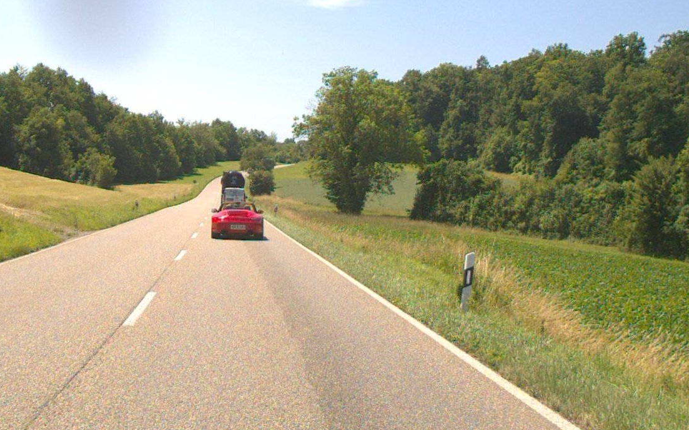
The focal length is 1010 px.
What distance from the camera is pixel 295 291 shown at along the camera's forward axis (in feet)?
53.5

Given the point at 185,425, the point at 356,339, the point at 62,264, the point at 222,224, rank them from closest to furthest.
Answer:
1. the point at 185,425
2. the point at 356,339
3. the point at 62,264
4. the point at 222,224

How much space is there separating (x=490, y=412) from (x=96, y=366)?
12.0 ft

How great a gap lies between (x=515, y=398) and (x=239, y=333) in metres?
4.22

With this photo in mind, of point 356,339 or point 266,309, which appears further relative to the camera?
point 266,309

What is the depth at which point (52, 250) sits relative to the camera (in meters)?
25.9

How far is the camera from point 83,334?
11136 mm

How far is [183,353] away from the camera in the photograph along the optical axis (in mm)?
9766

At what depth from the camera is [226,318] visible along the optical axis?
1259 cm

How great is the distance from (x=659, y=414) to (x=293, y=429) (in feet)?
8.40

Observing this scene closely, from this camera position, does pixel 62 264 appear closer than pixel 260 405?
No

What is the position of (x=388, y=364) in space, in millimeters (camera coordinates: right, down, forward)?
(405, 1330, 9505)

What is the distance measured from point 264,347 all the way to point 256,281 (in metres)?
7.93

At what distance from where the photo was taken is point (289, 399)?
7744mm

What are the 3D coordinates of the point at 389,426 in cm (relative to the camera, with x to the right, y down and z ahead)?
(30, 137, 690)

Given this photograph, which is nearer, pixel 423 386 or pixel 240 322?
pixel 423 386

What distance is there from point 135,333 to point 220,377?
2993 mm

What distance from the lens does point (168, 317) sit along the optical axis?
1264 centimetres

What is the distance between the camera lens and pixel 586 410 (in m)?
7.56

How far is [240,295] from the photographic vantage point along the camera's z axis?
1557 cm

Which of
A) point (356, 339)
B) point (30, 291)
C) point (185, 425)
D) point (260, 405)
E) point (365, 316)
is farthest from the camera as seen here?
point (30, 291)

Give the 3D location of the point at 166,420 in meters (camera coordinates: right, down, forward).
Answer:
(-1.23, 1.35, 6.90)

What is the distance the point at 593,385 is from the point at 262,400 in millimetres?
2598
